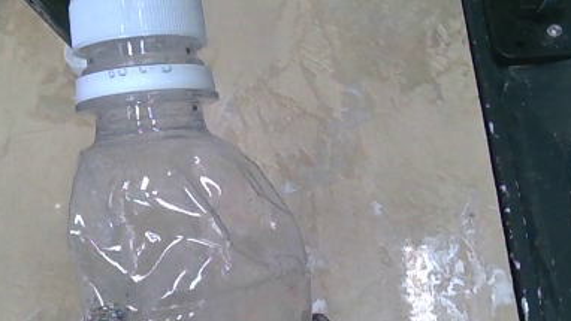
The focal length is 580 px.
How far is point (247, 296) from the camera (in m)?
0.113
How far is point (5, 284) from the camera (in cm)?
34.9
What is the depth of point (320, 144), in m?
0.367
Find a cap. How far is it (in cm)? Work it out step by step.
Pixel: (138, 6)
Endpoints: (71, 19), (202, 9)
Size in the image = sqrt((202 - 71)**2 + (19 - 9)**2) = 131 px
Actual size ~ 2.8 cm
Distance from the camera = focal length * actual size / size in the image = 580 * 2.8 / 131 = 12.4 cm
